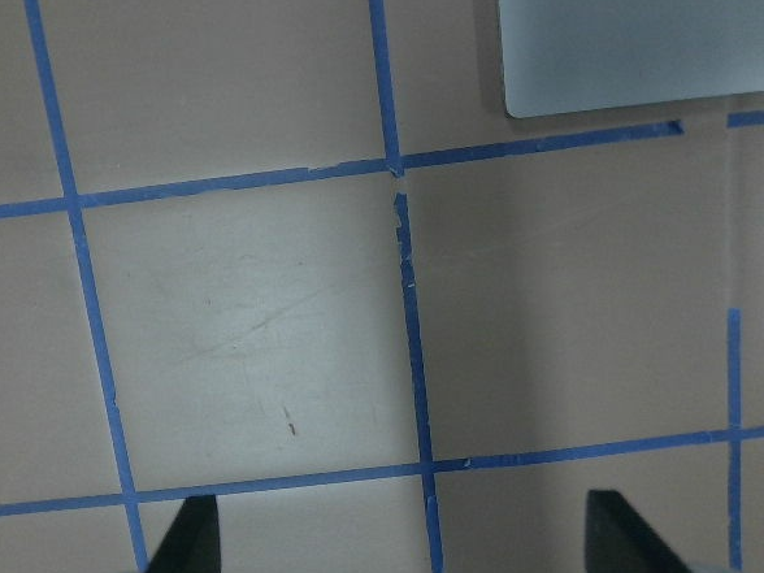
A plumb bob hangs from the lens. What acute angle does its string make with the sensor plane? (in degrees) 80
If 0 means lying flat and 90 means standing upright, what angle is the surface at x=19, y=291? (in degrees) 0
